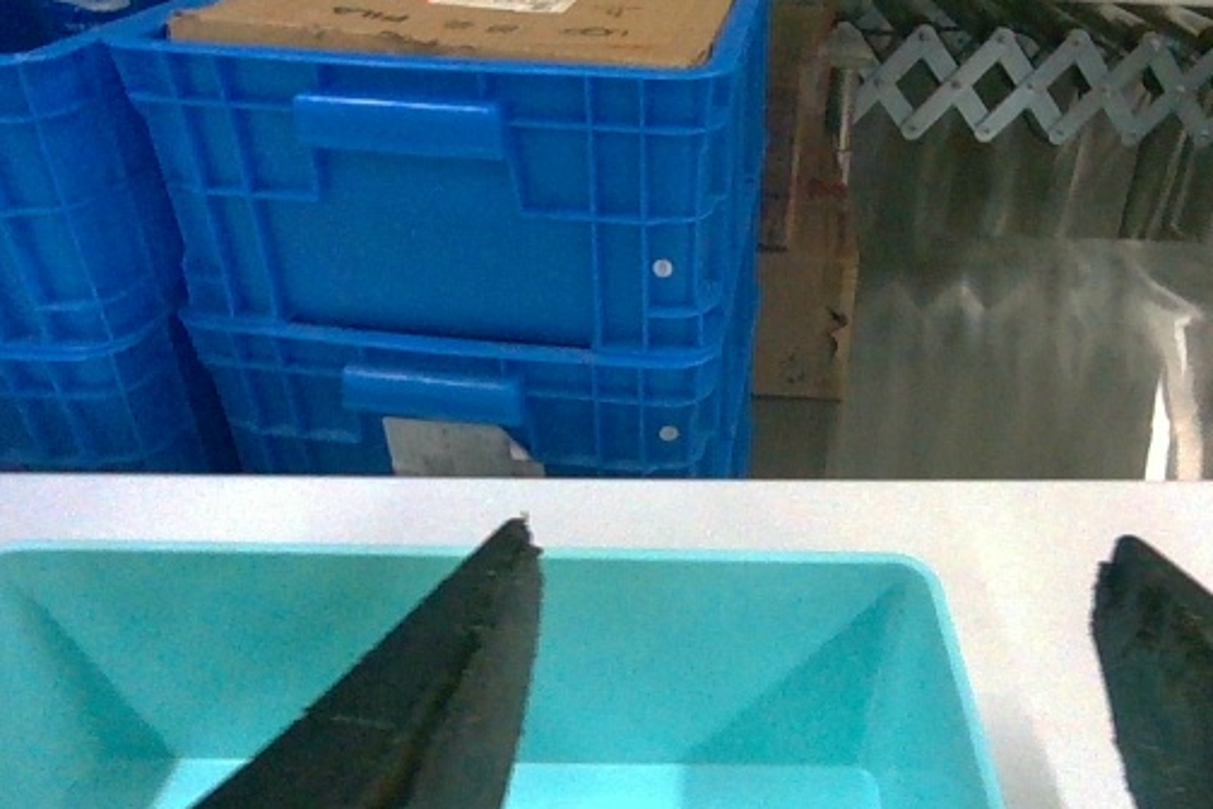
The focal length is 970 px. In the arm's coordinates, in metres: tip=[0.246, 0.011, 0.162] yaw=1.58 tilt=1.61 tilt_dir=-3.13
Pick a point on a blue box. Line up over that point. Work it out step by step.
Blue box: pixel (737, 701)
Spot straight below the gripper: below the image
Gap right in the image ≈ -0.001 m
Gap up in the image ≈ 0.170 m
Image right, in the arm's axes = (cos(yaw), sin(yaw)) = (cos(1.58), sin(1.58)) = (-0.009, 1.000)
Image up, in the arm's axes = (-sin(yaw), cos(yaw)) = (-1.000, -0.009)
Move = gap right × image right + gap up × image up = -0.001 × (-0.009, 1.000) + 0.170 × (-1.000, -0.009) = (-0.170, -0.003) m
Goal = tip + move = (0.246, 0.011) + (-0.170, -0.003) = (0.076, 0.008) m
Distance to move = √((-0.170)² + (-0.003)²) = 0.170 m
Lined up before the move (within 0.02 m)? 0.170 ≥ 0.02, so no
